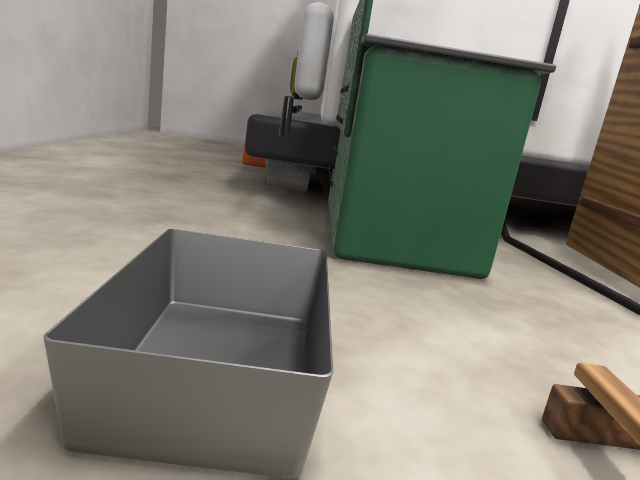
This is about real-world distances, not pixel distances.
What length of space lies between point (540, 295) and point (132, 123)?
4673mm

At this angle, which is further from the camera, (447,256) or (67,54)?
(67,54)

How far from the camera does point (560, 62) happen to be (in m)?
2.66

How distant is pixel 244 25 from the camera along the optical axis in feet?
17.25

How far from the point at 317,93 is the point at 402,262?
1.37 meters

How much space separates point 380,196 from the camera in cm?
189.5

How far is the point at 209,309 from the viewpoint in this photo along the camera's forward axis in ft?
4.48

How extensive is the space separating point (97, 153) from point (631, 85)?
342.8 cm

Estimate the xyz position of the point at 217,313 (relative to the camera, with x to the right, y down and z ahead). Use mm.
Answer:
(-292, 209, 1349)

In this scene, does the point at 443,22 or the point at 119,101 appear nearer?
the point at 443,22

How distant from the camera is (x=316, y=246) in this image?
6.989 ft

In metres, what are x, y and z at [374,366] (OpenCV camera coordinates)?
(0.139, 0.323, 1.210)

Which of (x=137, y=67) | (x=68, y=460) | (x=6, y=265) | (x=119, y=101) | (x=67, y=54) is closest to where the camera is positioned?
(x=68, y=460)

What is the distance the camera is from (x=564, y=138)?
9.108ft

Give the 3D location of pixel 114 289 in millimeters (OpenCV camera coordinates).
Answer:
(-421, 101, 971)

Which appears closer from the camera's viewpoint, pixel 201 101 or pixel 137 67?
pixel 137 67

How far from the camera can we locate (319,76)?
2.82m

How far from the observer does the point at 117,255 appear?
5.473 ft

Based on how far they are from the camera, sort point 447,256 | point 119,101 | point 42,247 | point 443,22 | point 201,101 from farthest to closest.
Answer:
point 201,101 → point 119,101 → point 443,22 → point 447,256 → point 42,247

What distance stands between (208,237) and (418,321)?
0.71 m

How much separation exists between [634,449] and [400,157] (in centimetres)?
118.8

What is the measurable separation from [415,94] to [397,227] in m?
0.52

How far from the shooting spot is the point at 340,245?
1956mm
